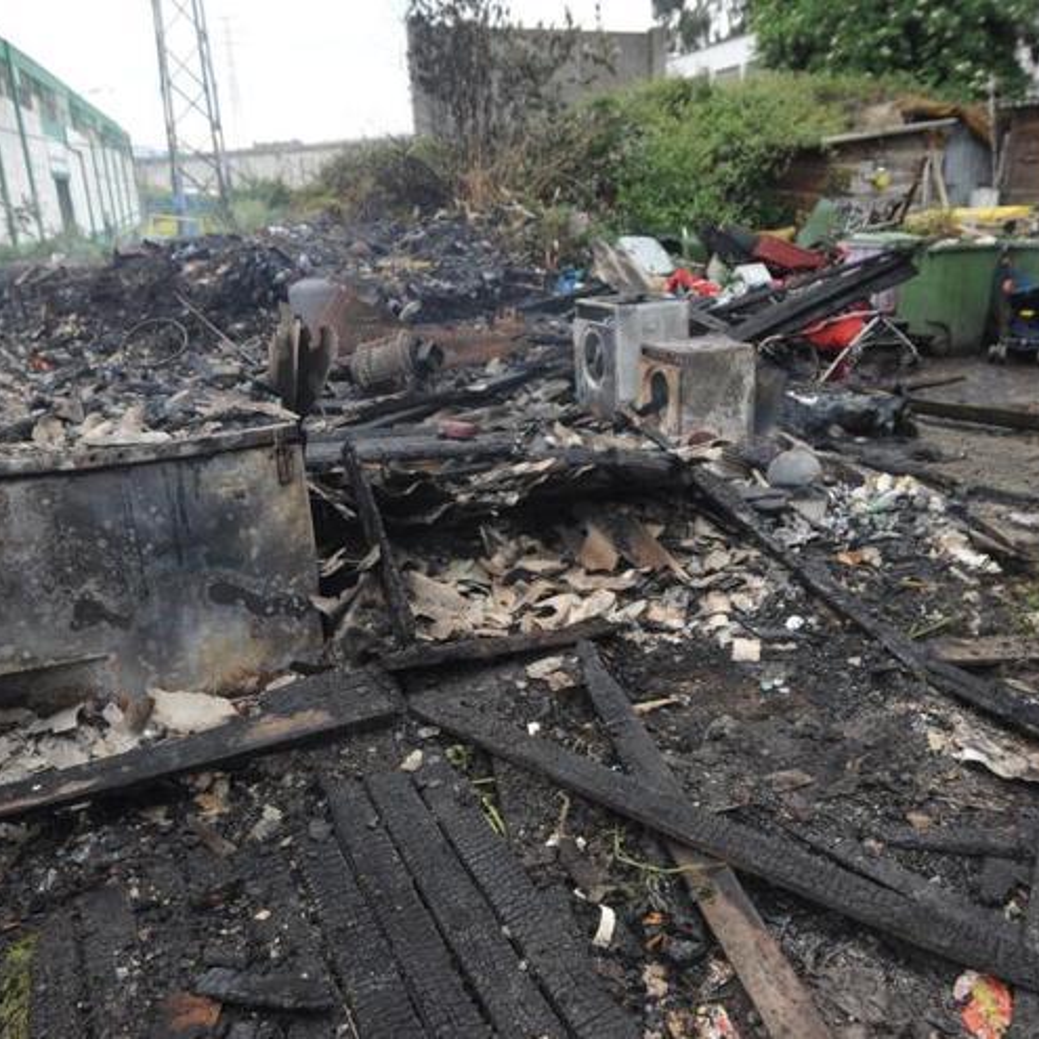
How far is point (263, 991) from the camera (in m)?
2.236
